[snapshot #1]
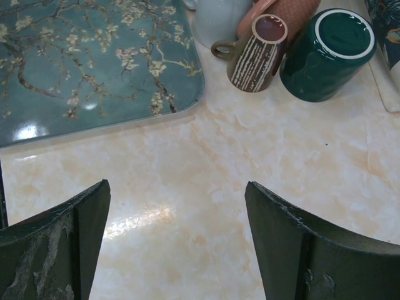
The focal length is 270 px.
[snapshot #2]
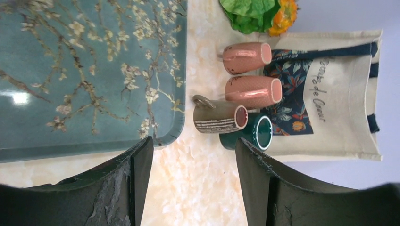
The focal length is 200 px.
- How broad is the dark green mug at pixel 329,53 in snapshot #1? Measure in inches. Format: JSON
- {"answer_in": 3.2}
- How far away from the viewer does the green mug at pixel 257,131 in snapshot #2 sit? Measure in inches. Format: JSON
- {"answer_in": 16.1}
